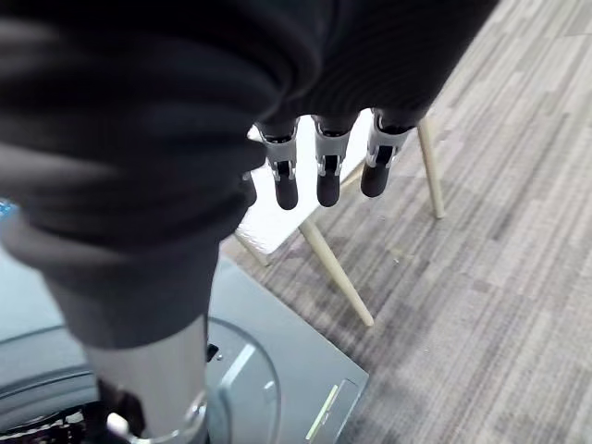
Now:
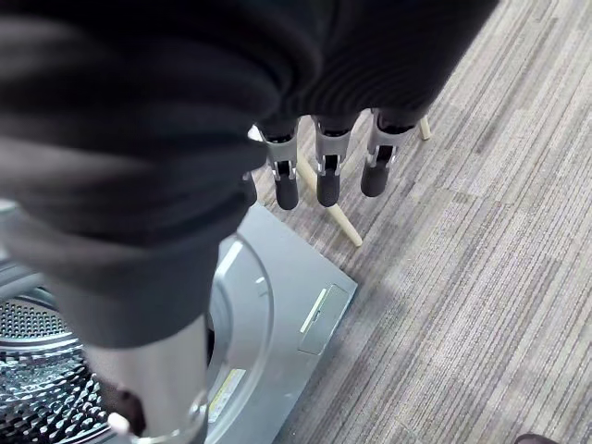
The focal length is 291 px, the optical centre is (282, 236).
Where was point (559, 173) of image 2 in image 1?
[582, 272]
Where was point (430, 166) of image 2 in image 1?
[445, 247]
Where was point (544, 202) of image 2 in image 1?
[569, 302]
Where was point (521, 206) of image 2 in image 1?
[545, 304]
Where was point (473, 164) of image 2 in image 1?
[490, 251]
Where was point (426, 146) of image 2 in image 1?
[440, 225]
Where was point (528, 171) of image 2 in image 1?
[550, 266]
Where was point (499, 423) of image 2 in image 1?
out of view
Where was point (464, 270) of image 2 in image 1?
[488, 371]
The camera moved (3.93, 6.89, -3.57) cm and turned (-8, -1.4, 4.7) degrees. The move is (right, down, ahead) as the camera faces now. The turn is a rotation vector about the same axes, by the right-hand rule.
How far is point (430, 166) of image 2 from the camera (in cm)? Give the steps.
Match in image 1: (445, 247)
Lens distortion: small
Without the rotation = (445, 247) rotated by (8, 1.4, -4.7) degrees = (454, 192)
Disparity in y = 192 − 166 = 26 px
Pixels from centre = 192 − 236 = -44 px
Depth = (focal length × move down − pixels from centre × move ahead) / disparity = (291 × 6.89 − (-44) × (-3.57)) / 26 = (2004.99 − 157.08) / 26 = 1847.91 / 26 = 71.1 cm
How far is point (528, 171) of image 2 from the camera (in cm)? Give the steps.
Match in image 1: (550, 266)
Lens distortion: small
Without the rotation = (550, 266) rotated by (8, 1.4, -4.7) degrees = (564, 203)
Disparity in x = 564 − 528 = 36 px
Pixels from centre = 564 − 282 = 282 px
Depth = (focal length × move right − pixels from centre × move ahead) / disparity = (291 × 3.93 − 282 × (-3.57)) / 36 = (1143.63 − (-1006.74)) / 36 = 2150.37 / 36 = 59.7 cm
